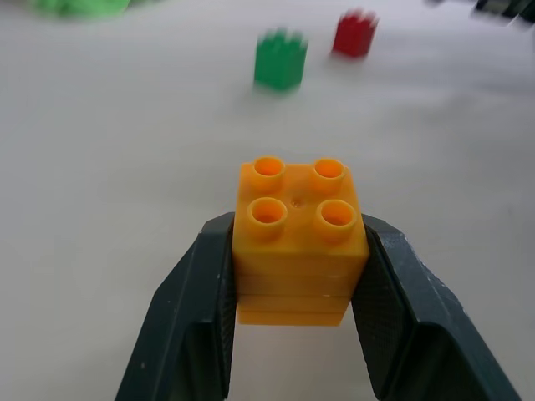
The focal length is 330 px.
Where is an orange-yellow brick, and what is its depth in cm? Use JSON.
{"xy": [298, 237], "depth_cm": 7.7}
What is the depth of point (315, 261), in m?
0.08
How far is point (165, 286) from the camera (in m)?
0.07
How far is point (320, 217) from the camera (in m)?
0.08
